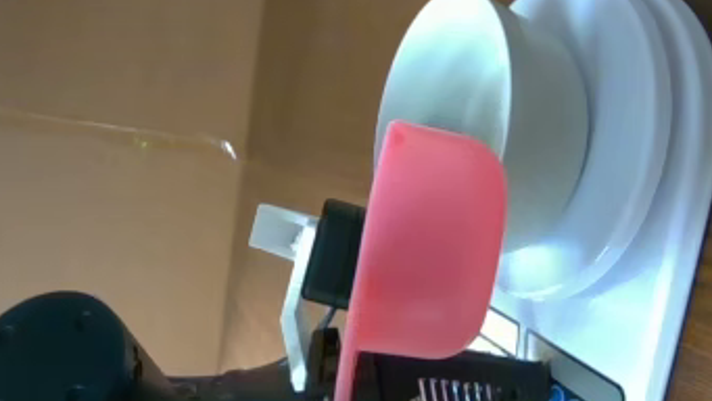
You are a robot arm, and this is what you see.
Tell me if point column 631, row 28 is beyond 0.1 m from the camera. Reply YES or NO.
YES
is the camera less than 3 m away from point column 55, row 251
Reply YES or NO.
YES
ok so point column 78, row 105 and point column 539, row 232, which one is further away from the camera in this shot
Of the two, point column 78, row 105 and point column 539, row 232, the farther is point column 78, row 105.
Is point column 562, row 67 in excess of 0.21 m from the lens? Reply YES or NO.
YES
Depth reading at point column 109, row 90? (in metres)
The camera depth at point column 109, row 90 is 1.011 m.
